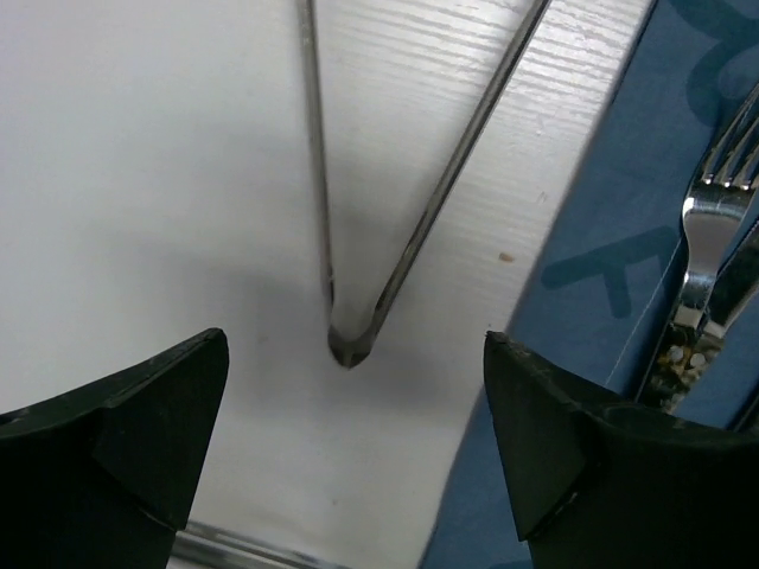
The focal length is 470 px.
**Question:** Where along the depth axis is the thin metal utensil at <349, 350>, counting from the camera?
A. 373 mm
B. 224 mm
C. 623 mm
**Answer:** B

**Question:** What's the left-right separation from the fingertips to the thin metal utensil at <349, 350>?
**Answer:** Left by 5 mm.

